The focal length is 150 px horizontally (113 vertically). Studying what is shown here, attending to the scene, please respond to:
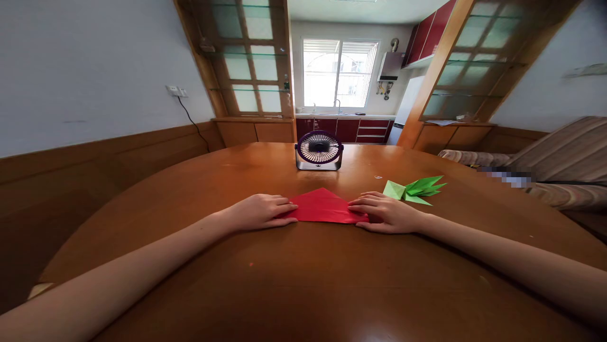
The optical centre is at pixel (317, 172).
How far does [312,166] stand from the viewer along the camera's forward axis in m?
0.563

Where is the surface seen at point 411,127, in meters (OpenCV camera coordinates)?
(1.139, -0.726, 1.840)

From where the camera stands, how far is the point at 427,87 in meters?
1.608

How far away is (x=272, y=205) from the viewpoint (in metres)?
0.274

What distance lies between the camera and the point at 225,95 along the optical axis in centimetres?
175.2

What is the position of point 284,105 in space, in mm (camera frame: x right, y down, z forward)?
(-396, -1072, 1829)

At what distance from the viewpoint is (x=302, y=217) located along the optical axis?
310 millimetres

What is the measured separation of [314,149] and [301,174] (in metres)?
0.124

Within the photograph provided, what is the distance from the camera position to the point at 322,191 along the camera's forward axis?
0.407 meters

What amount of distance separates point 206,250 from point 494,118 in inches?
117.78

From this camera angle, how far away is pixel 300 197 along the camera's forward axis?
38.2 centimetres

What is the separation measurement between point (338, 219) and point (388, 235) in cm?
9.5

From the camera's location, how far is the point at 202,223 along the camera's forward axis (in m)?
0.232

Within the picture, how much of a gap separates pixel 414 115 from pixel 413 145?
484 mm

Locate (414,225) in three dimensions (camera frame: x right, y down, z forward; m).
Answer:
(0.172, 0.125, 0.269)

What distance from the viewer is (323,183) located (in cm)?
46.4
